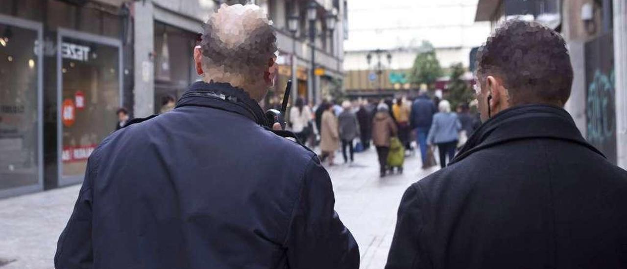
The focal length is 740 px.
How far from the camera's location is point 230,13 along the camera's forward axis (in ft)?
6.89

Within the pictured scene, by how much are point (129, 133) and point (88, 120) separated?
13403 millimetres

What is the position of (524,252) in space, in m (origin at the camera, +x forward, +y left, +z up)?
(1.79, -0.51, -0.28)

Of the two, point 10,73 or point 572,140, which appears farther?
point 10,73

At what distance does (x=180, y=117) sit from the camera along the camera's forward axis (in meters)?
2.06

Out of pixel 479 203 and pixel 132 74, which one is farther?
pixel 132 74

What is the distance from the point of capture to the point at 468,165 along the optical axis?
1.88m

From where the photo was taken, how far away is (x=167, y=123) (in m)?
2.05

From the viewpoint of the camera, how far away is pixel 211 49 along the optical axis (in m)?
2.11

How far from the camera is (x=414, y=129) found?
57.2 feet

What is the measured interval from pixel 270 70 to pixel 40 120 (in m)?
11.9

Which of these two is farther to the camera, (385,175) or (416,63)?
(416,63)

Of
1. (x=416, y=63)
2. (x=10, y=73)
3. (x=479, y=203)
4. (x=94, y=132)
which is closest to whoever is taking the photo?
(x=479, y=203)

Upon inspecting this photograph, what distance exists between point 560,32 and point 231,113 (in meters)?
17.4

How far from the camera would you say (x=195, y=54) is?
2223mm

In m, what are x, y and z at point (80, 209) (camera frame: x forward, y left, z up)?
(2.10, 0.66, -0.21)

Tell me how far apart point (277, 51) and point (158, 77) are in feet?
52.8

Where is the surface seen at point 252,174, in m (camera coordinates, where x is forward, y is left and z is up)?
(1.95, 0.16, -0.10)

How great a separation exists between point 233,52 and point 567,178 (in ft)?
3.12

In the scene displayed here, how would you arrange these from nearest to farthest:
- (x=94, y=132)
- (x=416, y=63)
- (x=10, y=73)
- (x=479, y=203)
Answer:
1. (x=479, y=203)
2. (x=10, y=73)
3. (x=94, y=132)
4. (x=416, y=63)

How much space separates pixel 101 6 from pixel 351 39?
55.7 meters

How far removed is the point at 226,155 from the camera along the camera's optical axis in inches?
77.4

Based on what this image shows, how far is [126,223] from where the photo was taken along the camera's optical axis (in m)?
1.98
